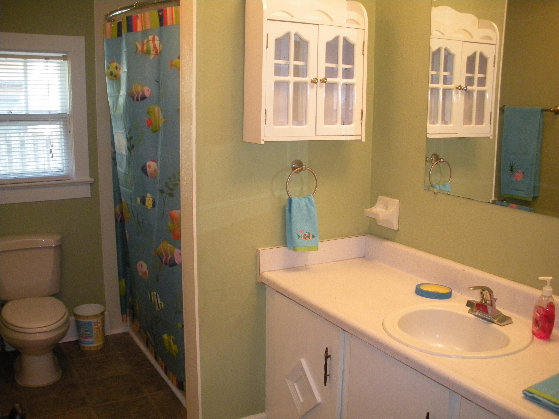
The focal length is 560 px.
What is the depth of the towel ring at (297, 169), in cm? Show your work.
Opposite edges: (293, 161), (313, 196)
Actual size: about 16.7 cm
Apparent size = sqrt((313 - 293)^2 + (196 - 161)^2) = 40 px
Depth = focal length * actual size / apparent size = 560 * 16.7 / 40 = 233.8 cm
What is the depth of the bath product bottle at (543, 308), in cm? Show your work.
Opposite edges: (549, 276), (541, 339)
Actual size: about 18.9 cm
Apparent size = sqrt((549 - 541)^2 + (339 - 276)^2) = 64 px
Depth = focal length * actual size / apparent size = 560 * 18.9 / 64 = 165.4 cm
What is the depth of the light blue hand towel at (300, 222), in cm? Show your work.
Opposite edges: (300, 197), (303, 251)
Actual size: about 22.7 cm
Apparent size = sqrt((303 - 300)^2 + (251 - 197)^2) = 54 px
Depth = focal length * actual size / apparent size = 560 * 22.7 / 54 = 235.4 cm
